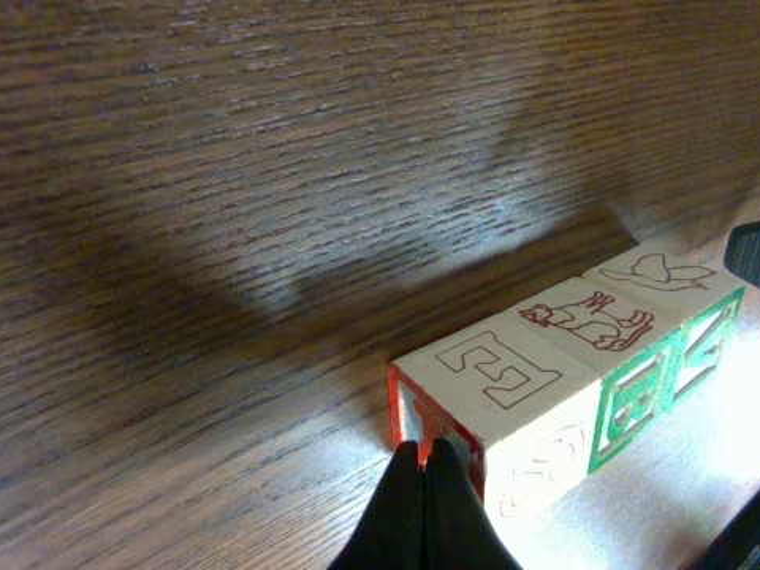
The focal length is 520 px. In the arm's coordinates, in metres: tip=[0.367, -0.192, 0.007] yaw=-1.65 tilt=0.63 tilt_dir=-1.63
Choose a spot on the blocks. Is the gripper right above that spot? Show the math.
Blocks: at (578, 323)
Spot straight below the gripper: (372, 413)
Error right in the picture ≈ 0.045 m
Error up in the picture ≈ 0.015 m
Picture right, in the arm's axes = (cos(yaw), sin(yaw)) = (cos(-1.65), sin(-1.65)) = (-0.079, -0.997)
Picture up, in the arm's axes = (-sin(yaw), cos(yaw)) = (0.997, -0.079)
Move = error right × picture right + error up × picture up = 0.045 × (-0.079, -0.997) + 0.015 × (0.997, -0.079) = (0.011, -0.046) m
New position = tip + move = (0.367, -0.192) + (0.011, -0.046) = (0.378, -0.238) m
Length of the move = √(0.011² + (-0.046)²) = 0.047 m
Lined up (within 0.02 m)? 0.047 ≥ 0.02, so no
